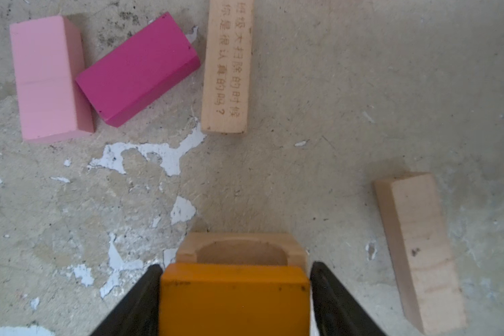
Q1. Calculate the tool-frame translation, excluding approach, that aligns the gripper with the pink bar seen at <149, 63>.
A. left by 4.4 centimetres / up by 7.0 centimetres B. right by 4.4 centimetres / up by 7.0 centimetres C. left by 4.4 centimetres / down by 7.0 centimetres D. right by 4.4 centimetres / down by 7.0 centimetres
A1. A. left by 4.4 centimetres / up by 7.0 centimetres

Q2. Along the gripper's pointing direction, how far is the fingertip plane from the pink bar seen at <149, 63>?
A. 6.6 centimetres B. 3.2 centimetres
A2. A. 6.6 centimetres

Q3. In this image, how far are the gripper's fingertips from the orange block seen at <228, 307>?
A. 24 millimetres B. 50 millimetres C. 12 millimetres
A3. C. 12 millimetres

